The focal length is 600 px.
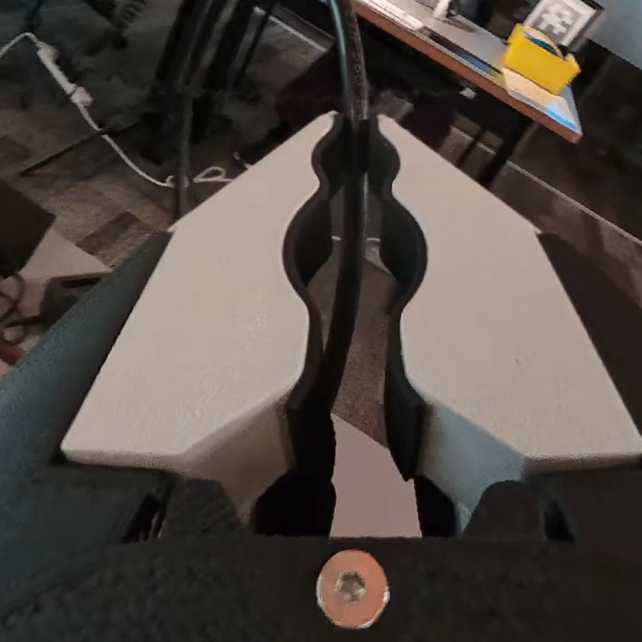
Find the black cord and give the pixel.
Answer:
(340, 14)

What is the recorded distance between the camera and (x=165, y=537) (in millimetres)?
65

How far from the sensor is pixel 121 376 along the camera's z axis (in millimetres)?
79

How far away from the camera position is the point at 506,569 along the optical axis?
57mm

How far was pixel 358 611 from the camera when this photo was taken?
0.197 ft

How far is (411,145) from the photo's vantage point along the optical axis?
0.112 metres
